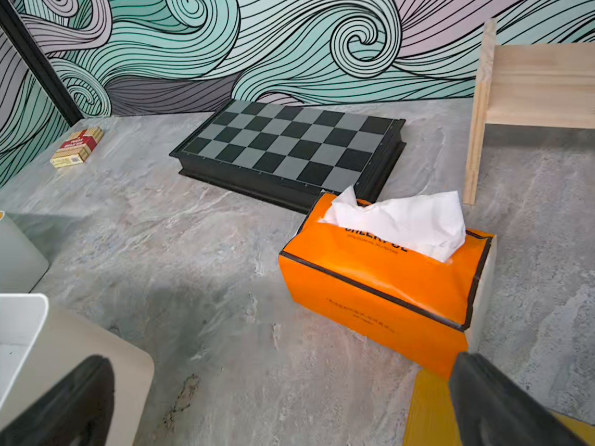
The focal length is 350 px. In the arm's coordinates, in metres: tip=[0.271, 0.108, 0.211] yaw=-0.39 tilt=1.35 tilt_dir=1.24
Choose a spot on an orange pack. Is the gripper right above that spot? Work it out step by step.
Orange pack: pixel (412, 302)
Spot straight below the gripper: below the image
Offset right in the image ≈ 0.058 m
Offset up in the image ≈ 0.092 m
Image right, in the arm's axes = (cos(yaw), sin(yaw)) = (cos(-0.39), sin(-0.39)) = (0.925, -0.380)
Image up, in the arm's axes = (-sin(yaw), cos(yaw)) = (0.380, 0.925)
Move = offset right × image right + offset up × image up = 0.058 × (0.925, -0.380) + 0.092 × (0.380, 0.925) = (0.089, 0.063) m
Goal = tip + move = (0.271, 0.108) + (0.089, 0.063) = (0.360, 0.171) m
Length of the move = √(0.089² + 0.063²) = 0.109 m
Lined up (within 0.02 m)? 0.109 ≥ 0.02, so no
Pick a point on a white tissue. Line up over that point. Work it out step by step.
White tissue: pixel (419, 224)
Spot straight below the gripper: below the image
Offset right in the image ≈ 0.078 m
Offset up in the image ≈ 0.140 m
Image right, in the arm's axes = (cos(yaw), sin(yaw)) = (cos(-0.39), sin(-0.39)) = (0.925, -0.380)
Image up, in the arm's axes = (-sin(yaw), cos(yaw)) = (0.380, 0.925)
Move = offset right × image right + offset up × image up = 0.078 × (0.925, -0.380) + 0.140 × (0.380, 0.925) = (0.125, 0.100) m
Goal = tip + move = (0.271, 0.108) + (0.125, 0.100) = (0.396, 0.208) m
Length of the move = √(0.125² + 0.100²) = 0.160 m
Lined up already (within 0.02 m)? 0.160 ≥ 0.02, so no
